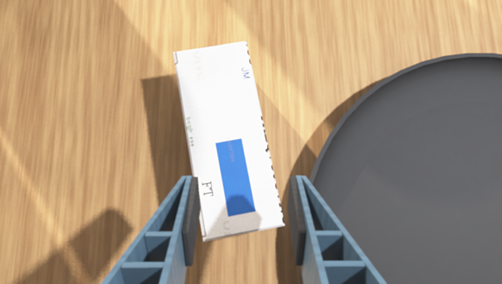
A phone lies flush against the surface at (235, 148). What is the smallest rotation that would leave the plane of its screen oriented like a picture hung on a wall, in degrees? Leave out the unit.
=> 90
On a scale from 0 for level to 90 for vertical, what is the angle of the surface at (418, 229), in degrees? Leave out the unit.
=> 0
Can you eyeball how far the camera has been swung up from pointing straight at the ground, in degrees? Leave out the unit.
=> 13
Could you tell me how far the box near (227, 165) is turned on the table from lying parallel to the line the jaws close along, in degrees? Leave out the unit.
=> 79
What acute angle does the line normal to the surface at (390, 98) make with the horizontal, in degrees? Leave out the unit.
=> 68
